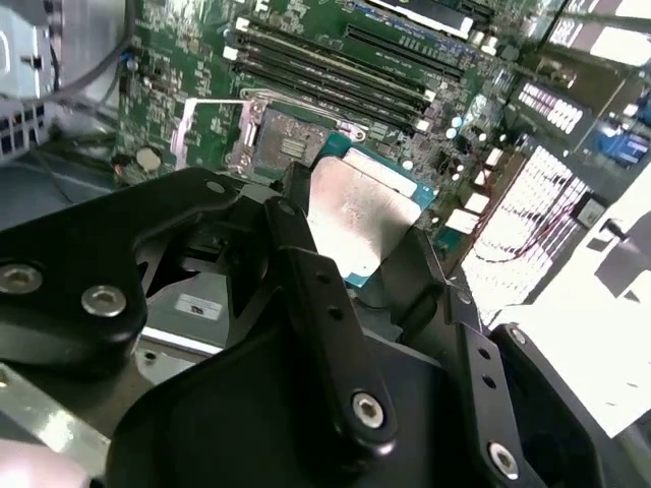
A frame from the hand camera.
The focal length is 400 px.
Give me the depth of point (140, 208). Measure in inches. 3.5 in
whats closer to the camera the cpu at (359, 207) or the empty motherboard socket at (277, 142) The cpu
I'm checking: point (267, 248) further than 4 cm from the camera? Yes
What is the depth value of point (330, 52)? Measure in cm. 29.1 cm
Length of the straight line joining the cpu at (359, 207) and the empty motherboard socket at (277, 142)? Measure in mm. 197 mm
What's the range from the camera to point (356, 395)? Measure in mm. 66 mm
